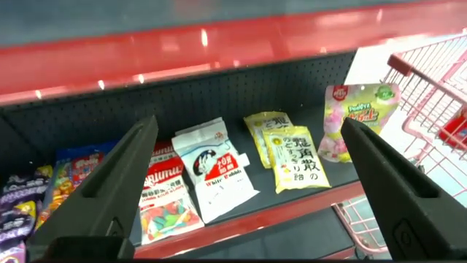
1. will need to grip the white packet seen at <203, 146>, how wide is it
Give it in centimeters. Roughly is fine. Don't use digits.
twelve centimetres
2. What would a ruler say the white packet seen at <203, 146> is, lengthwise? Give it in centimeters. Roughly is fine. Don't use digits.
twenty-one centimetres
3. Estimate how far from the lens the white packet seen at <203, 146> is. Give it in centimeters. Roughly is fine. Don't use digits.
fifty-nine centimetres
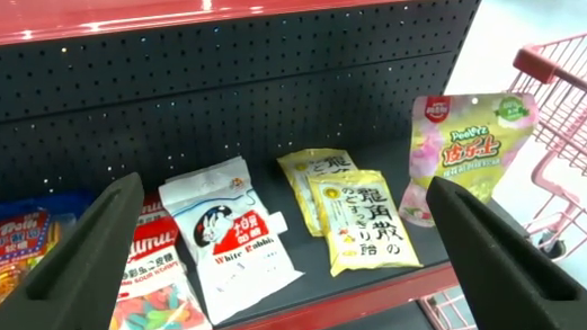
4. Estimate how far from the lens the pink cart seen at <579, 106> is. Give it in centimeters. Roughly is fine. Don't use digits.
fifty-two centimetres
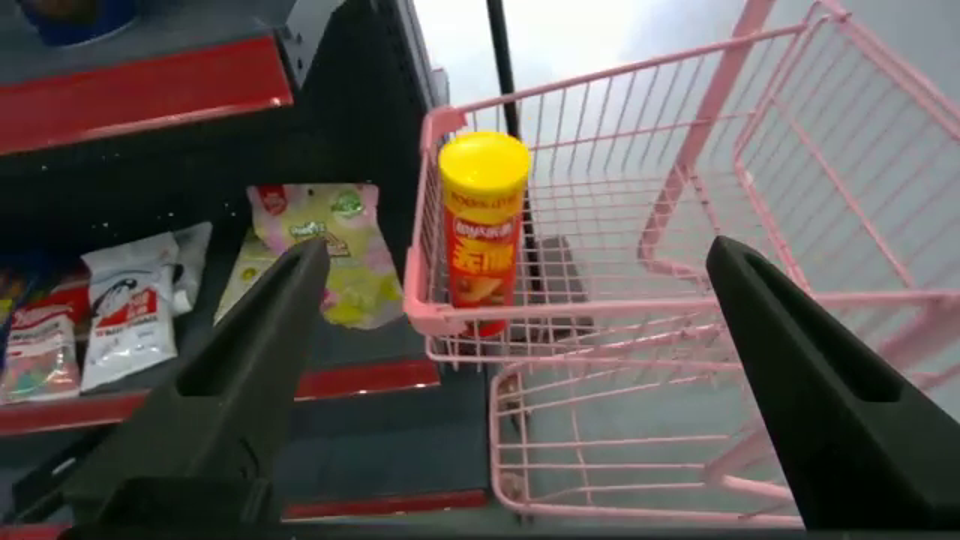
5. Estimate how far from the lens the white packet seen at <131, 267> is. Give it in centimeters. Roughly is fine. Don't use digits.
seventy-six centimetres
